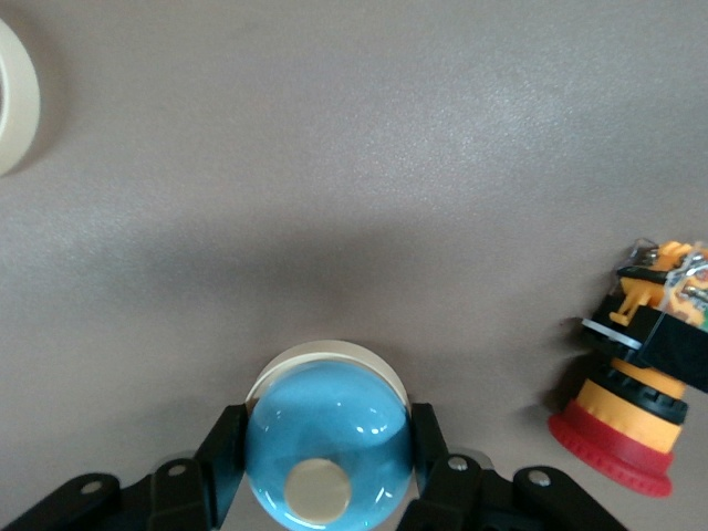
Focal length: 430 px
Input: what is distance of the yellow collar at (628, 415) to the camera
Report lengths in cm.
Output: approximately 12.8 centimetres
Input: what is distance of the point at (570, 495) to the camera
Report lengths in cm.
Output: approximately 9.8 centimetres
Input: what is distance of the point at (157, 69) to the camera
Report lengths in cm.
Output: approximately 14.6 centimetres
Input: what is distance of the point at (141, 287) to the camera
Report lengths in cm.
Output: approximately 15.8 centimetres
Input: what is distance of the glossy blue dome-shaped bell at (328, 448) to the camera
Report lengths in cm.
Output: approximately 12.4 centimetres
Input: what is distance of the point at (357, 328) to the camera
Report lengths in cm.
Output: approximately 15.6 centimetres
